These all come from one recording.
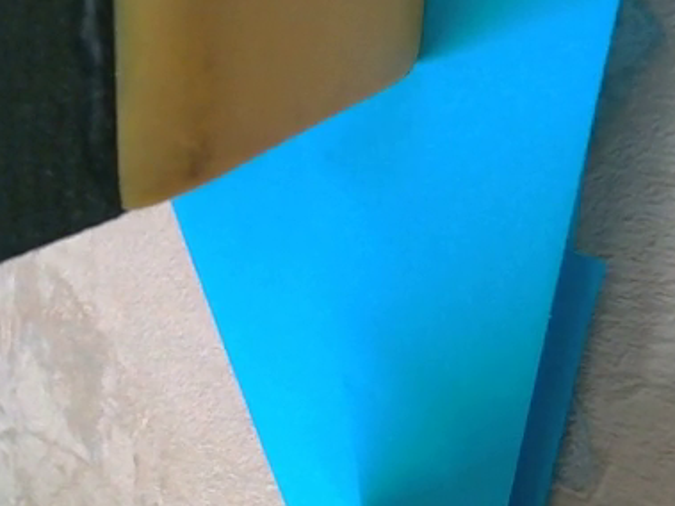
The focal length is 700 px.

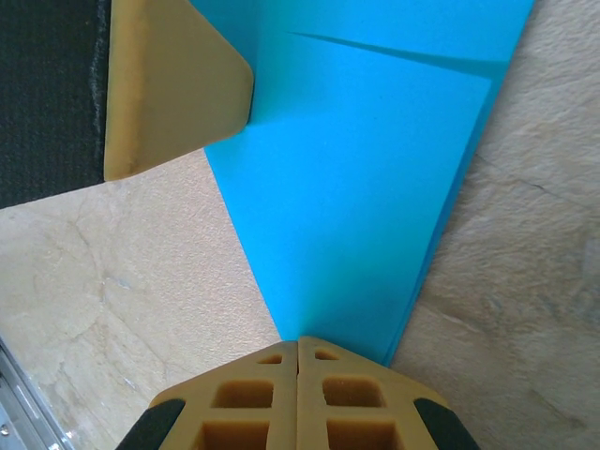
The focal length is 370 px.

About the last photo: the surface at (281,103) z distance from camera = 8.3cm.
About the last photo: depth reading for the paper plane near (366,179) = 7.5cm.
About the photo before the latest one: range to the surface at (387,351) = 9.1cm.
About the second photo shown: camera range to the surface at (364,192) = 7.6cm.
